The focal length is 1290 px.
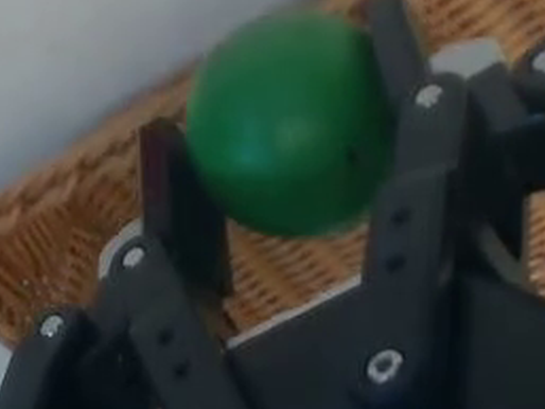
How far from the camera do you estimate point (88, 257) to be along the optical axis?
47.5cm

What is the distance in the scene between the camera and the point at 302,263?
0.483 m

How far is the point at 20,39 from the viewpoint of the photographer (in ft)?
1.430

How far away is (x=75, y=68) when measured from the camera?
0.443 meters

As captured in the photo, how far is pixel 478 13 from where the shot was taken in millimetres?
408

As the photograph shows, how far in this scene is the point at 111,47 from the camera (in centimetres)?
43.7
